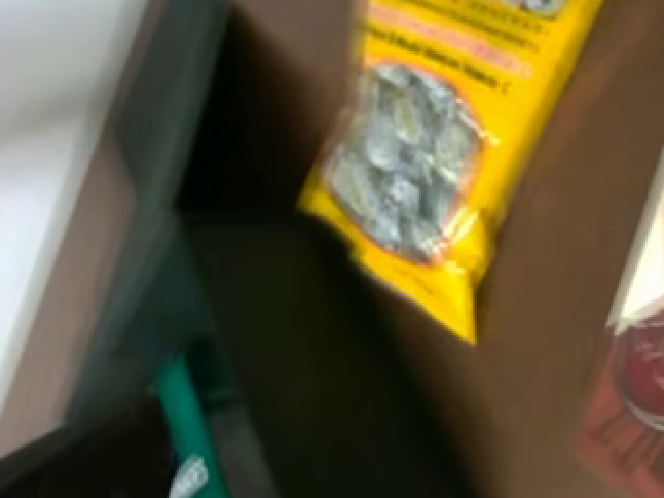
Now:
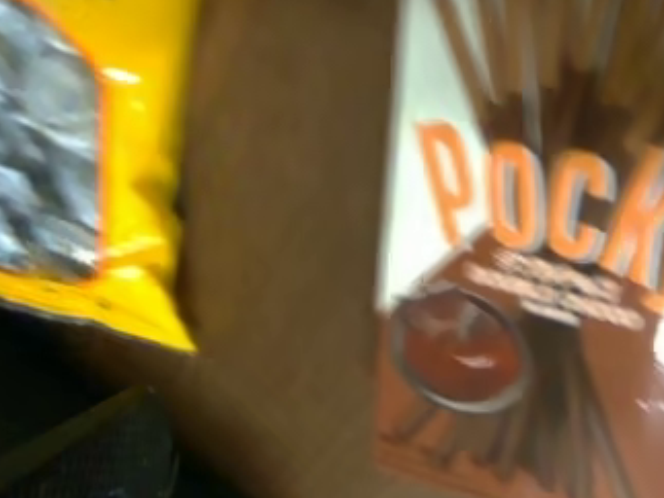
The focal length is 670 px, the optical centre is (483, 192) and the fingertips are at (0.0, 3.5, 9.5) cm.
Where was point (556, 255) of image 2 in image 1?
out of view
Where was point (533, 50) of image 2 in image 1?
out of view
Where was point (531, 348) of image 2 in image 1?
out of view
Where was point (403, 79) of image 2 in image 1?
out of view
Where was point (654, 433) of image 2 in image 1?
out of view
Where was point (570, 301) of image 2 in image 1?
out of view
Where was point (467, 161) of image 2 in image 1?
out of view
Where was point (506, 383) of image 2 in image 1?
out of view
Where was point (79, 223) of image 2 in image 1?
[438, 229]
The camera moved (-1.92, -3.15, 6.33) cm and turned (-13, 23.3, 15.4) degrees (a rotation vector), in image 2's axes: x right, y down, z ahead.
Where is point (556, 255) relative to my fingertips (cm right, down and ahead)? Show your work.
Match in image 1: out of view, so can't triangulate
Depth by eye ≈ 13.0 cm
Right of the camera = (x - centre x) × depth / focal length = (556 - 483) × 13.0 / 670 = 1.4 cm
Down from the camera = (y - centre y) × depth / focal length = (255 - 192) × 13.0 / 670 = 1.2 cm
From the fingertips = (right, down, depth) - fingertips = (1.4, 1.2, 13.0) - (0.0, 3.5, 9.5) = (1.4, -2.3, 3.5) cm
Between the fingers? no
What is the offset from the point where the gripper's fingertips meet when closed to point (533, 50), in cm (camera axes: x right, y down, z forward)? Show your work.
Match in image 1: out of view, so can't triangulate
Depth by eye ≈ 11.8 cm
Right of the camera = (x - centre x) × depth / focal length = (533 - 483) × 11.8 / 670 = 0.9 cm
Down from the camera = (y - centre y) × depth / focal length = (50 - 192) × 11.8 / 670 = -2.5 cm
From the fingertips = (right, down, depth) - fingertips = (0.9, -2.5, 11.8) - (0.0, 3.5, 9.5) = (0.9, -6.0, 2.3) cm
Between the fingers? no
